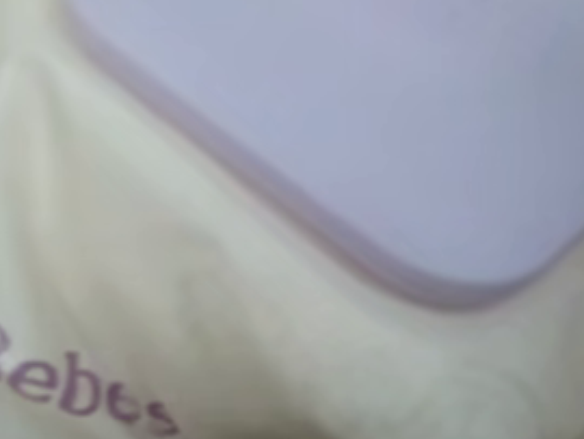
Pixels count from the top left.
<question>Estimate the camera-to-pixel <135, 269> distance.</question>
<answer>11.0cm</answer>
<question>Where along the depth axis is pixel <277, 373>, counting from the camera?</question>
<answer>10.0cm</answer>
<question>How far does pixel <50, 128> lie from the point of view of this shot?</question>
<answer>11.5cm</answer>
